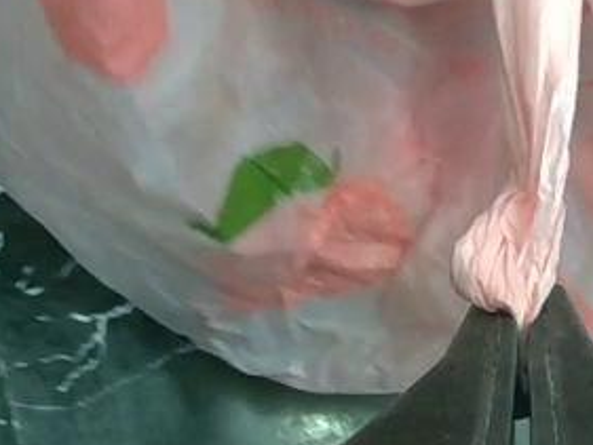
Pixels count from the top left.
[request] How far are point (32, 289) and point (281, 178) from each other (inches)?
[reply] 5.2
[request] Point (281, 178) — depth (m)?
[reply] 0.201
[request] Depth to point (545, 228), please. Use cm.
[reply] 12.9
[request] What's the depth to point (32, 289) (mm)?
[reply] 307
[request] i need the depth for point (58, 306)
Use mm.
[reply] 306
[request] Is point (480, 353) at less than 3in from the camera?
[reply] no
